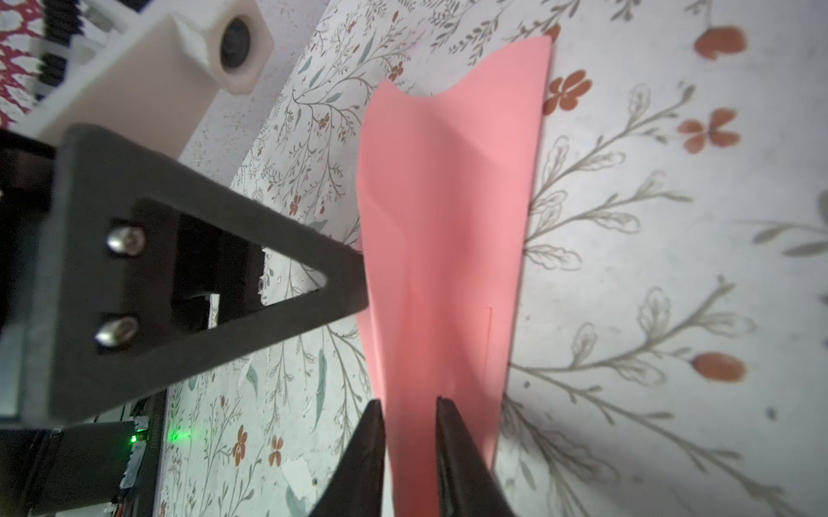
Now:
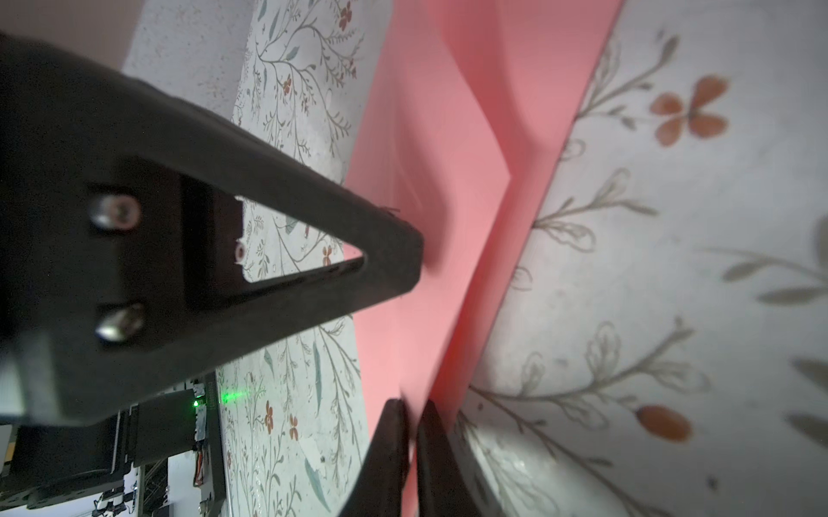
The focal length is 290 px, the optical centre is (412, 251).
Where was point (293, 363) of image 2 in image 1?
[287, 376]
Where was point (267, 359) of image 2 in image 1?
[250, 377]
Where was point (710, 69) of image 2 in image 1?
[722, 104]
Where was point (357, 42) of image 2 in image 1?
[406, 89]
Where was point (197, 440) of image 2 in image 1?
[122, 487]
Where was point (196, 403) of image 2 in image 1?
[133, 439]
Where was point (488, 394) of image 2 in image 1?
[535, 370]
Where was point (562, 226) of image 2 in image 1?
[608, 216]
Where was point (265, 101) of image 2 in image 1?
[295, 134]
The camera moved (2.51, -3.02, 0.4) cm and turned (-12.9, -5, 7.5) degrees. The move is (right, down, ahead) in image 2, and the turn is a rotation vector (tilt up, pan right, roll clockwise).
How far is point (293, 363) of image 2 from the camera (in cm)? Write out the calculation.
In image 1: (287, 376)
Lens distortion: small
Without the rotation = (287, 376) rotated by (12.9, 5, -7.5) degrees = (335, 314)
Disparity in y = 314 − 363 = -49 px
Pixels from centre = 314 − 251 = 63 px
Depth = (focal length × move down − pixels from centre × move ahead) ÷ disparity = (290 × (-3.02) − 63 × 0.4) ÷ (-49) = (-875.8 − 25.2) ÷ (-49) = -901 ÷ (-49) = 18.4 cm
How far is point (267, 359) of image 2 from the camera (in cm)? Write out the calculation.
In image 1: (250, 377)
Lens distortion: small
Without the rotation = (250, 377) rotated by (12.9, 5, -7.5) degrees = (303, 318)
Disparity in y = 318 − 359 = -41 px
Pixels from centre = 318 − 251 = 67 px
Depth = (focal length × move down − pixels from centre × move ahead) ÷ disparity = (290 × (-3.02) − 67 × 0.4) ÷ (-41) = (-875.8 − 26.8) ÷ (-41) = -902.6 ÷ (-41) = 22.0 cm
